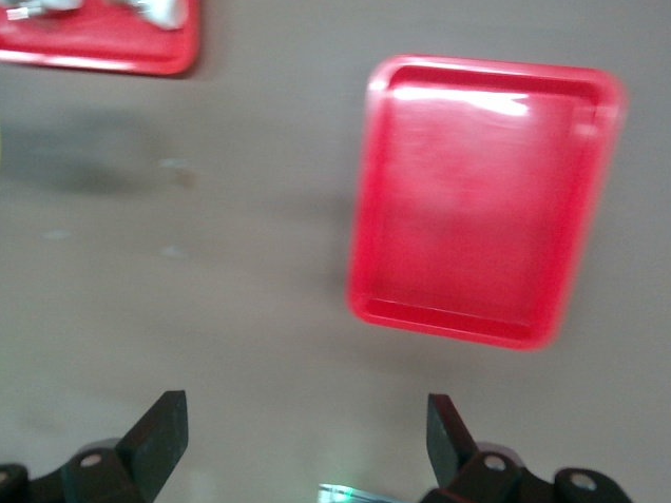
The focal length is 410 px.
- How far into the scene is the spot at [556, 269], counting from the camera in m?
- About 0.488 m from the camera.
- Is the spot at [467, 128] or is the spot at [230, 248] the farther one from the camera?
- My answer is the spot at [230, 248].
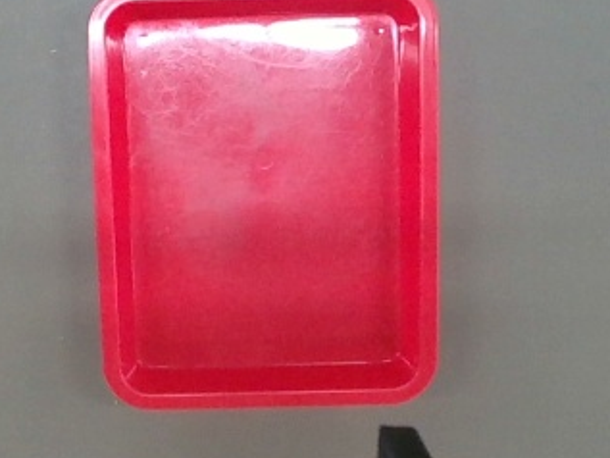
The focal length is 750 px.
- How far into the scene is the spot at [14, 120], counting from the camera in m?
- About 0.571 m from the camera.
